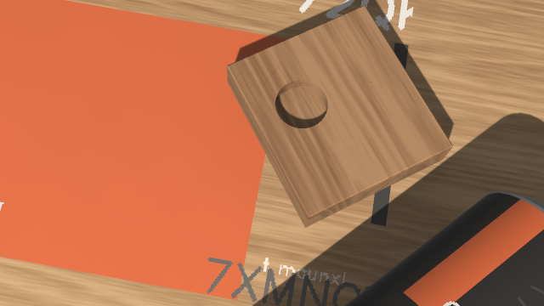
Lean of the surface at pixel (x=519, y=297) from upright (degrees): 89
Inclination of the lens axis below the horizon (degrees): 70
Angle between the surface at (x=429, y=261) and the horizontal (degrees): 54
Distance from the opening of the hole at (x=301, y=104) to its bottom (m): 0.006
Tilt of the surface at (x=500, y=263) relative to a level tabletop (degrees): 22
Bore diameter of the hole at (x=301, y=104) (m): 0.018
